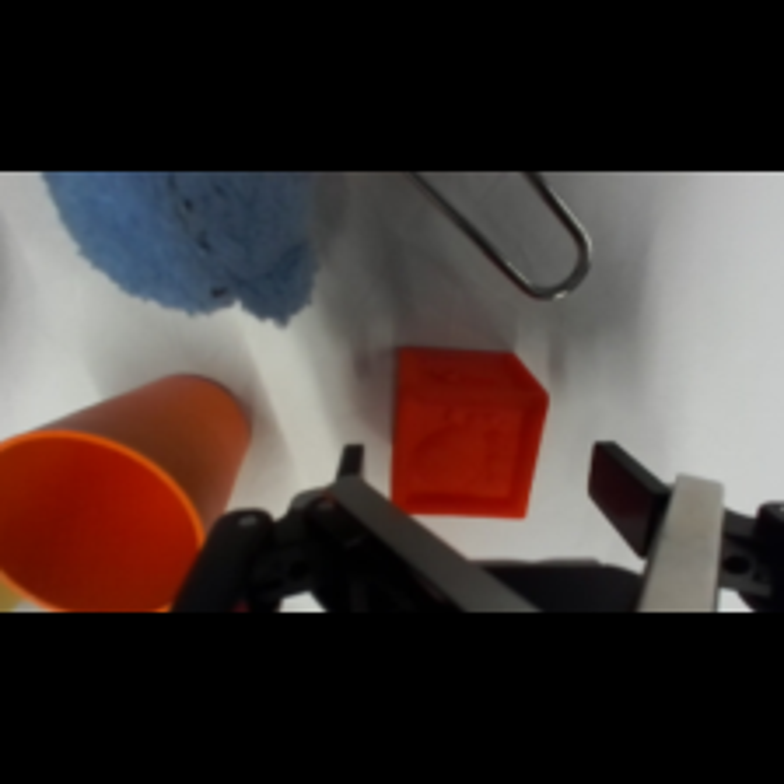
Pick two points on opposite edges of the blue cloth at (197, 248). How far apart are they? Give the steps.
Real size ≈ 5.6 cm
Opposite edges: (78, 248), (313, 248)
Size in the image = 313 − 78 = 235 px
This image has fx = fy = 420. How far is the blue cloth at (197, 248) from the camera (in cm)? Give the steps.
Depth = focal length × real size / size in the image = 420 × 5.6 / 235 = 10.0 cm
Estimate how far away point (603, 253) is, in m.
0.176
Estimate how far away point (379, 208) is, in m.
0.173
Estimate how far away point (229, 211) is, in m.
0.093
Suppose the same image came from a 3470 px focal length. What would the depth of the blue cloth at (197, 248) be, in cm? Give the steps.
Depth = focal length × real size / size in the image = 3470 × 5.6 / 235 = 82.7 cm
